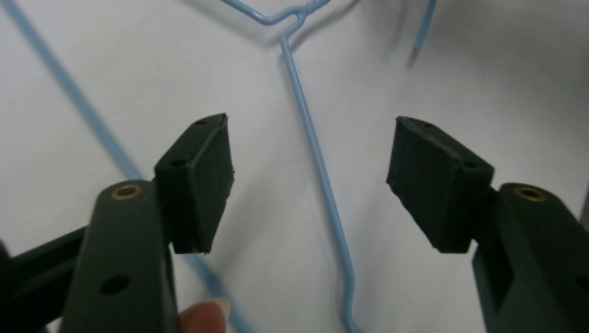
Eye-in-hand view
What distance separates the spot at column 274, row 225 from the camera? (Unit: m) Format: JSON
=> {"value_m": 0.144}
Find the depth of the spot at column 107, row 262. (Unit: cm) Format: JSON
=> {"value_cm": 5.6}
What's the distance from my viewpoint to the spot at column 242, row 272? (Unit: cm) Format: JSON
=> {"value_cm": 13.5}
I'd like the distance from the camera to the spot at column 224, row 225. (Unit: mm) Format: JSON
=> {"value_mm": 140}
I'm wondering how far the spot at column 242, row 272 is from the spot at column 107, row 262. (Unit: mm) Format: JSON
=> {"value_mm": 86}
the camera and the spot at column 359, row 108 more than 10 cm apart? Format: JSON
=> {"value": true}
